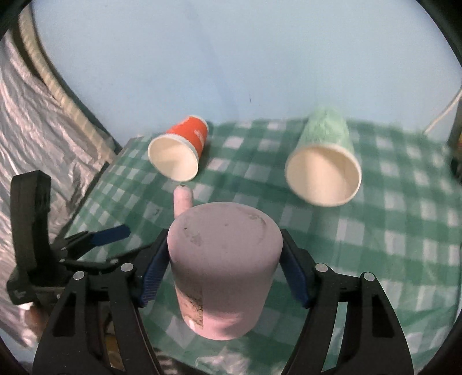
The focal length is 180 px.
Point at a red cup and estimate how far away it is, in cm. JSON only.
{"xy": [179, 150], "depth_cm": 29.2}
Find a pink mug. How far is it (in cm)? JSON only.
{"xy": [222, 268], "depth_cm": 7.7}
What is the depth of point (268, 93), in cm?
27.9
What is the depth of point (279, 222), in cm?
19.8
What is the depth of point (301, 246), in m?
0.172
